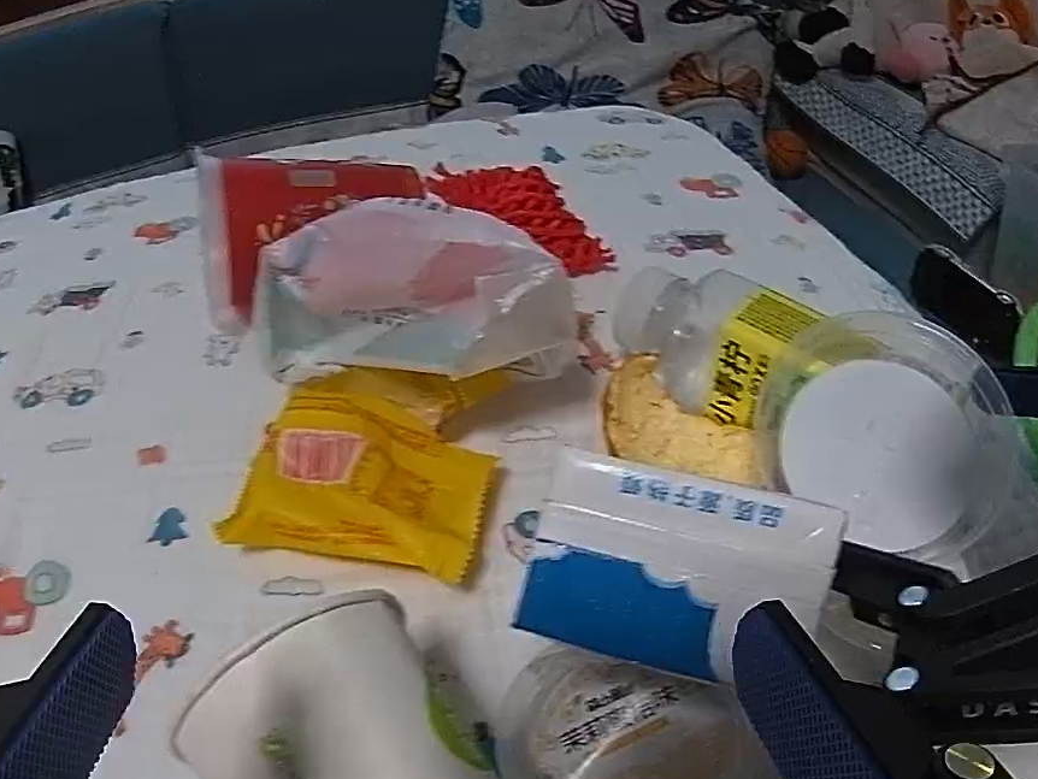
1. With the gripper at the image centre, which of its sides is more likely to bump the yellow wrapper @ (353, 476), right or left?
left
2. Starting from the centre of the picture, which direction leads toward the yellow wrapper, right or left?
left
